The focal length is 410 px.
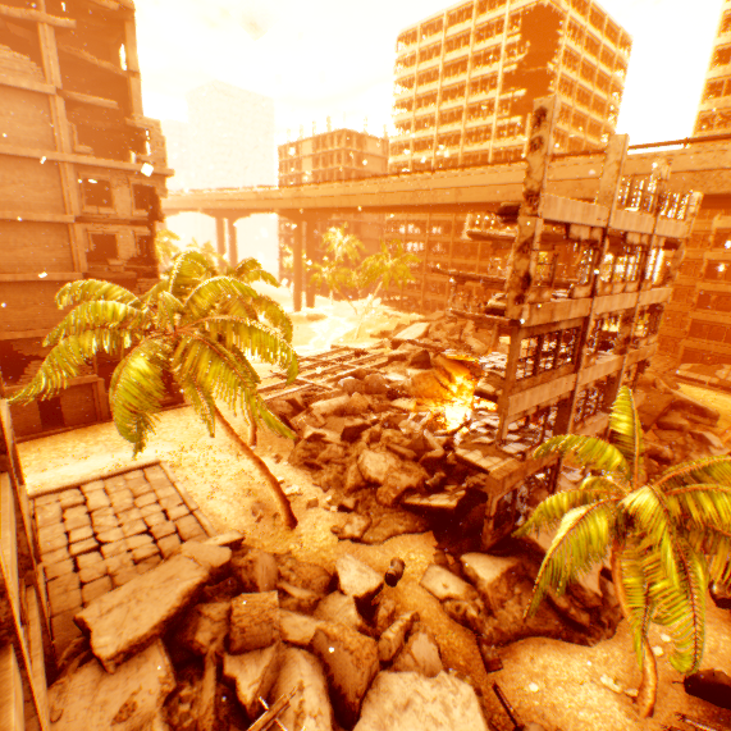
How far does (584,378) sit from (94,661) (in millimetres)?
18196

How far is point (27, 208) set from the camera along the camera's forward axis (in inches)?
863

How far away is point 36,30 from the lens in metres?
21.0

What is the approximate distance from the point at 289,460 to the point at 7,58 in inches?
944

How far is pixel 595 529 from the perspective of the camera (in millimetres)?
7814

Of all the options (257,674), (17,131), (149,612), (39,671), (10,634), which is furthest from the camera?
(17,131)

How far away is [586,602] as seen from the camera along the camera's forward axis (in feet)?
43.0

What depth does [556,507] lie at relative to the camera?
9.83 m

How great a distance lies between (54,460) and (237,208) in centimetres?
6184

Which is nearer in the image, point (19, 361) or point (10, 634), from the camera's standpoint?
point (10, 634)

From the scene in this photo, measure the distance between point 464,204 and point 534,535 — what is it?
36001 millimetres

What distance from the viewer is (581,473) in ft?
66.2

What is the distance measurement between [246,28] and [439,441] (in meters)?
18.9

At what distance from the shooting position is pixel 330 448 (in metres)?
21.9

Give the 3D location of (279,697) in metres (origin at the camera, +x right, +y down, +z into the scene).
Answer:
(-1.91, 7.43, 9.36)

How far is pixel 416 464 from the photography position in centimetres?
2036

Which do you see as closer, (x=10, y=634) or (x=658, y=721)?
(x=10, y=634)

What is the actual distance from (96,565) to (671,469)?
18.0m

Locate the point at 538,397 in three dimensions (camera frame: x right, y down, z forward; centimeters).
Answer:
(618, 113, 1446)

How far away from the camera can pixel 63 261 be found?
2344 cm

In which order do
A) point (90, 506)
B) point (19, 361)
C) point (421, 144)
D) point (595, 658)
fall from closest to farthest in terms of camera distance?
1. point (595, 658)
2. point (90, 506)
3. point (19, 361)
4. point (421, 144)

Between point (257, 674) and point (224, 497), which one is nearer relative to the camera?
point (257, 674)

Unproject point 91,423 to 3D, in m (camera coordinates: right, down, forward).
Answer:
(-17.22, 3.60, 26.33)
